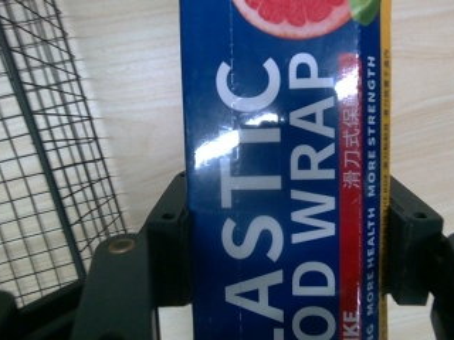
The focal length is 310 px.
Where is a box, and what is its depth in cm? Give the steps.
Position in the image: (287, 70)
Edge pixels: (187, 170), (388, 170)
Size in pixels = 388 - 187 = 201 px
True size ~ 4.4 cm
Distance = focal length * true size / size in pixels = 310 * 4.4 / 201 = 6.8 cm
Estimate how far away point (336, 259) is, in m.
0.066
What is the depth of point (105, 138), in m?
0.203
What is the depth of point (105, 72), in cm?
19.7
